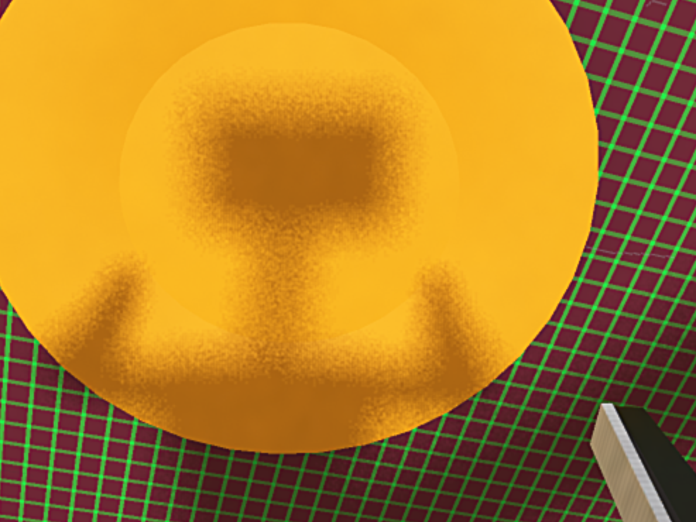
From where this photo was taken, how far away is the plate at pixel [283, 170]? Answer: approximately 250 mm
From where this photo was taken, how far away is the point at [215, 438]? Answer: approximately 285 mm
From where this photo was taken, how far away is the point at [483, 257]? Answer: approximately 265 mm
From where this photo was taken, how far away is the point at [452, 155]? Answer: approximately 252 mm
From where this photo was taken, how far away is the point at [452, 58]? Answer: approximately 232 mm
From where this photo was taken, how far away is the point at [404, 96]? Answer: approximately 242 mm
